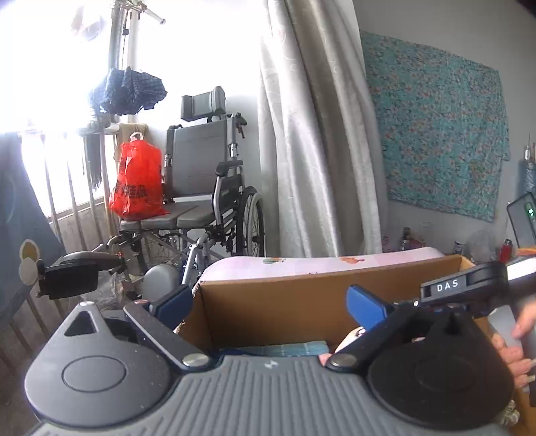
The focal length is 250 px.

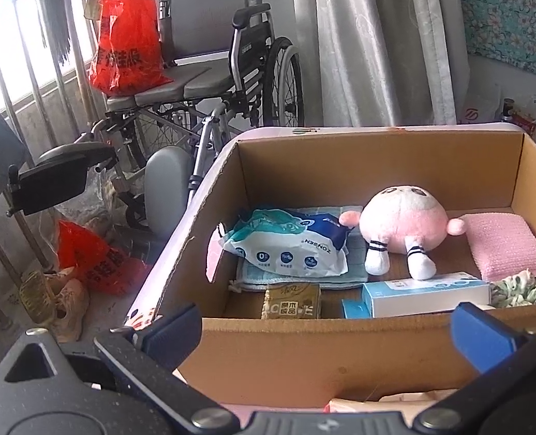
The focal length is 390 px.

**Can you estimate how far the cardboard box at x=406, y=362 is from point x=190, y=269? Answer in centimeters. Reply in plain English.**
The distance is about 20.1 cm.

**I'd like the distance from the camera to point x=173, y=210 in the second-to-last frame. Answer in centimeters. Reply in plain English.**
Its depth is about 103.7 cm.

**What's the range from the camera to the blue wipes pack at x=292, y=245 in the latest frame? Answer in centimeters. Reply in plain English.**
It's roughly 41.5 cm from the lens.

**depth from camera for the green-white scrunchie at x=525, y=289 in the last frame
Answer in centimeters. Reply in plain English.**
31.2 cm from the camera.

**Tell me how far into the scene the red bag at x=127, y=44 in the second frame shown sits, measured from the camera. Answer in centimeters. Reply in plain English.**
I'd estimate 106.7 cm.

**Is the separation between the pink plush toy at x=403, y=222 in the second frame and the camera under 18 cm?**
Nope

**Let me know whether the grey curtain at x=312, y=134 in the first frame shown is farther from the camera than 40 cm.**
Yep

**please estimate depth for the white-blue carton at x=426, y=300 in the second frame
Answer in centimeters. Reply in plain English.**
32.3 cm, roughly.

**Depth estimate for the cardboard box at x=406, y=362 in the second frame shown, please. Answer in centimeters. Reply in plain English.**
Maybe 24.6 cm.

